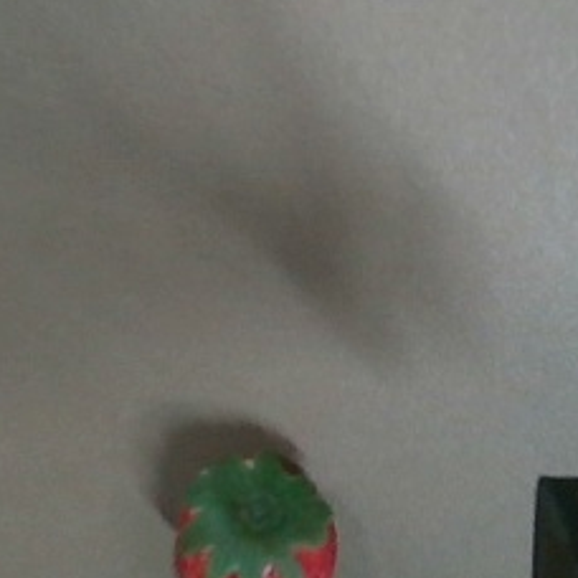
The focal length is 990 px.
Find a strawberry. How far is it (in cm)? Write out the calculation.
Position in the image: (254, 528)
Opposite edges: (178, 541), (335, 541)
Size in pixels = 335 − 178 = 157 px
Physical size ≈ 3.1 cm
Depth = focal length × physical size ÷ size in pixels = 990 × 3.1 ÷ 157 = 19.5 cm
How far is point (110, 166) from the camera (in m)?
0.195
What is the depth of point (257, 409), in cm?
20.3
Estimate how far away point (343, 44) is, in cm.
19.0
